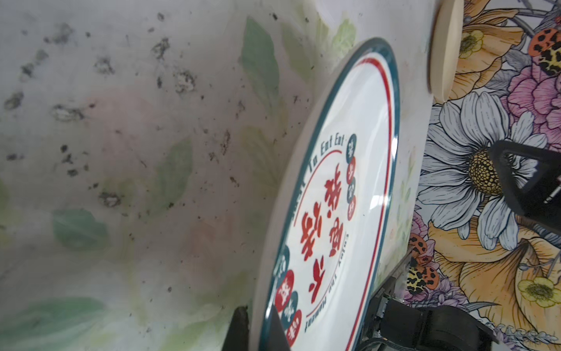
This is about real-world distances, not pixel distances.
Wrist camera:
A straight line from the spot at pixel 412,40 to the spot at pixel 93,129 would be 0.464 meters long.
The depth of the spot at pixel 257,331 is 0.073 meters.
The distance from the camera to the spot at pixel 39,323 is 0.083 meters.
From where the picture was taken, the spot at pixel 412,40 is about 0.422 meters away.
